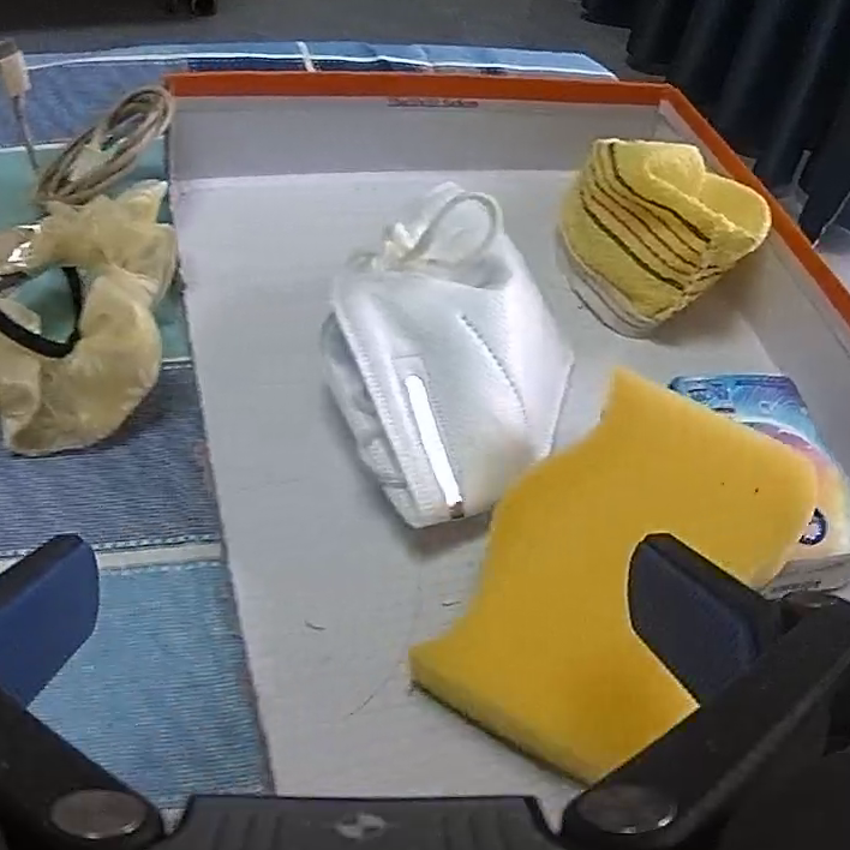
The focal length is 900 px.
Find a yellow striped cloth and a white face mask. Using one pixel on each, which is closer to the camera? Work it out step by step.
Yellow striped cloth: at (659, 232), depth: about 28.7 cm
White face mask: at (443, 363), depth: about 24.1 cm
Comparison: 24.1 < 28.7
Closer: white face mask
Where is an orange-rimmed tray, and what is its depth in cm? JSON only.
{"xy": [270, 323], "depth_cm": 28.1}
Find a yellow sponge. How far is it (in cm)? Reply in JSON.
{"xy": [610, 542], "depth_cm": 20.4}
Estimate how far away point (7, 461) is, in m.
0.239
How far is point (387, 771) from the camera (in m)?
0.188
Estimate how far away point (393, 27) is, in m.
1.267
